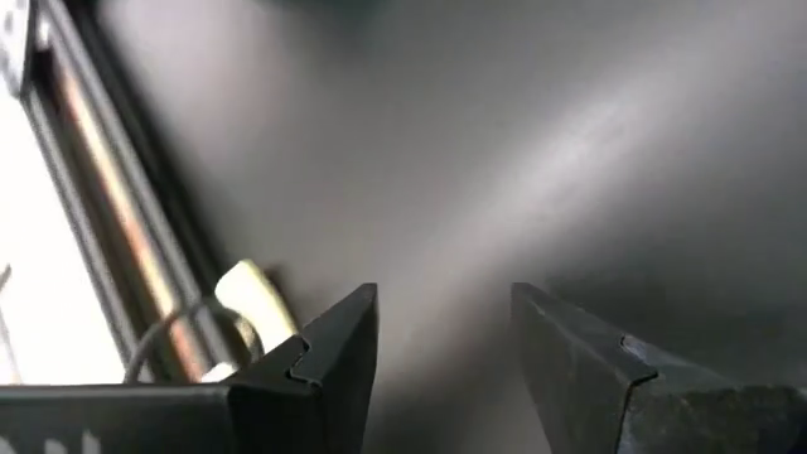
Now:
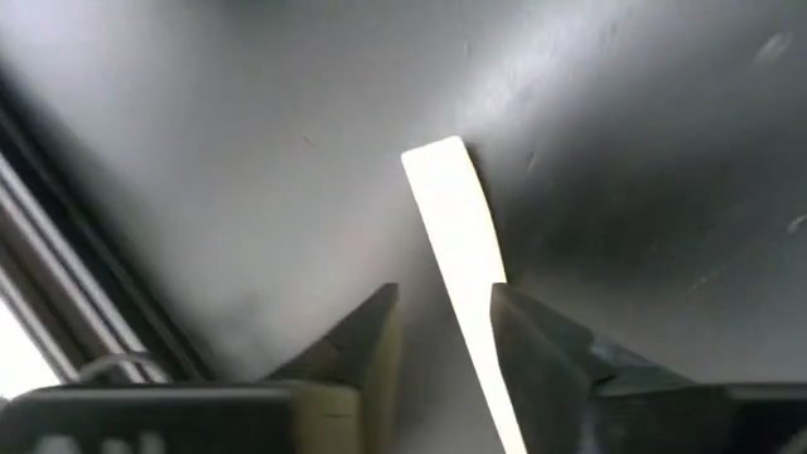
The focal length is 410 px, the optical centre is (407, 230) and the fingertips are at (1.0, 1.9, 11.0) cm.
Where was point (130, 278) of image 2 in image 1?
[206, 256]
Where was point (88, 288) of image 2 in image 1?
[172, 258]
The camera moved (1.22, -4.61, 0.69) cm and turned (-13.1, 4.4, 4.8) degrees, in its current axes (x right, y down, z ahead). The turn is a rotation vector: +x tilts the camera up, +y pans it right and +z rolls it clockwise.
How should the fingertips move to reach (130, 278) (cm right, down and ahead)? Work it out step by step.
Same point in image 1: (206, 256)
Lens distortion: small
Without the rotation = (206, 256) rotated by (13.1, -4.4, -4.8) degrees = (163, 180)
Shift in y = 180 − 278 = -98 px
Pixels from centre = 180 − 230 = -50 px
Depth = (focal length × move down − pixels from centre × move ahead) ÷ shift = (410 × (-4.61) − (-50) × 0.69) ÷ (-98) = (-1890.1 − (-34.5)) ÷ (-98) = -1855.6 ÷ (-98) = 18.9 cm
Right of the camera ≈ -12.9 cm
Down from the camera ≈ 2.2 cm
Offset = (right, down, depth) − fingertips = (-12.9, 2.2, 18.9) − (1.0, 1.9, 11.0) = (-13.9, 0.3, 7.9) cm
Between the fingers? no
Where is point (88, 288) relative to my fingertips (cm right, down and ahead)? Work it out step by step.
Same point in image 1: (172, 258)
Lens distortion: small
Without the rotation = (172, 258) rotated by (13.1, -4.4, -4.8) degrees = (126, 185)
Shift in y = 185 − 288 = -103 px
Pixels from centre = 185 − 230 = -45 px
Depth = (focal length × move down − pixels from centre × move ahead) ÷ shift = (410 × (-4.61) − (-45) × 0.69) ÷ (-103) = (-1890.1 − (-31.05)) ÷ (-103) = -1859.05 ÷ (-103) = 18.0 cm
Right of the camera ≈ -14.2 cm
Down from the camera ≈ 2.6 cm
Offset = (right, down, depth) − fingertips = (-14.2, 2.6, 18.0) − (1.0, 1.9, 11.0) = (-15.2, 0.7, 7.0) cm
Between the fingers? no
